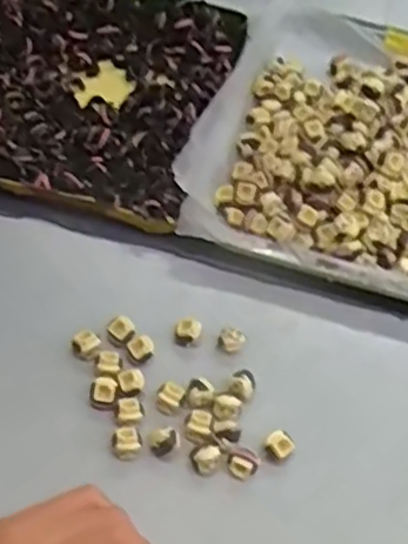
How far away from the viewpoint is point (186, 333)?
1.433ft

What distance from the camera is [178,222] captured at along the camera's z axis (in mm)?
478

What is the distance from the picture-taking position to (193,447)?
399 mm

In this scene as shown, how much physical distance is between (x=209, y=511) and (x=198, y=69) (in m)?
0.338

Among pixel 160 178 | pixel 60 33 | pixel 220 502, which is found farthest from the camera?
pixel 60 33

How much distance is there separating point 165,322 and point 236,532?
0.436 ft

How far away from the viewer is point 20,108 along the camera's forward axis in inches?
20.79

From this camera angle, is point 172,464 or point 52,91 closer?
point 172,464

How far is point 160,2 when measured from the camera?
1.977ft

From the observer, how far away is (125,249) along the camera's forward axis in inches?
18.82

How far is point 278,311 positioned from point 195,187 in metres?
0.096

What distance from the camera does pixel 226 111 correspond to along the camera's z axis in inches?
20.93

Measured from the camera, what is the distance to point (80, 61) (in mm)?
568

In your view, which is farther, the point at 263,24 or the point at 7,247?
the point at 263,24

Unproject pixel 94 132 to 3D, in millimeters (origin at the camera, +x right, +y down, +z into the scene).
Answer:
(-77, -96, 512)

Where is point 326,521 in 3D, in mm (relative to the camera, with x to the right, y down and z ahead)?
(66, 136, 395)

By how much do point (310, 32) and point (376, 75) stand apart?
0.064 meters

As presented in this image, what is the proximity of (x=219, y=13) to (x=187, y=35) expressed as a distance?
3.8 cm

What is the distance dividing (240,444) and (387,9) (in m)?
0.436

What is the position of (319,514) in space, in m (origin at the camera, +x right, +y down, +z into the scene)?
(0.062, 0.133, 0.396)

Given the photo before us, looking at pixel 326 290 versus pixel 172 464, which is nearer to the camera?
pixel 172 464

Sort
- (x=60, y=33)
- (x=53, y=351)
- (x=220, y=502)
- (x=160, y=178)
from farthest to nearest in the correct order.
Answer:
(x=60, y=33) > (x=160, y=178) > (x=53, y=351) > (x=220, y=502)

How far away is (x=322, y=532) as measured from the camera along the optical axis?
0.391m
